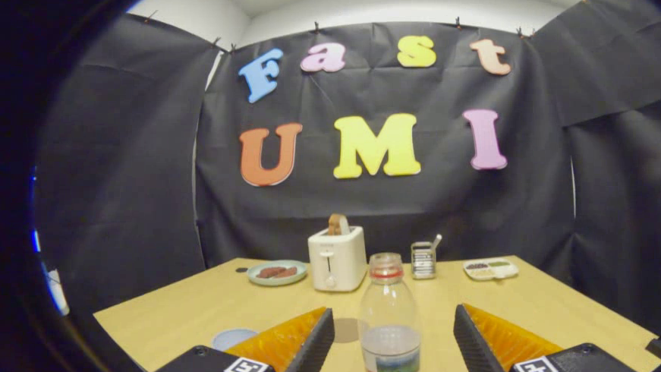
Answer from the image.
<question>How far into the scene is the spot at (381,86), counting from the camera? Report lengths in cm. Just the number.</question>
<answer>104.9</answer>
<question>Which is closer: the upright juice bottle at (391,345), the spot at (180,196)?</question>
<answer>upright juice bottle at (391,345)</answer>
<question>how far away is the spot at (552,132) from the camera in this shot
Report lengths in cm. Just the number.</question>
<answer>73.1</answer>
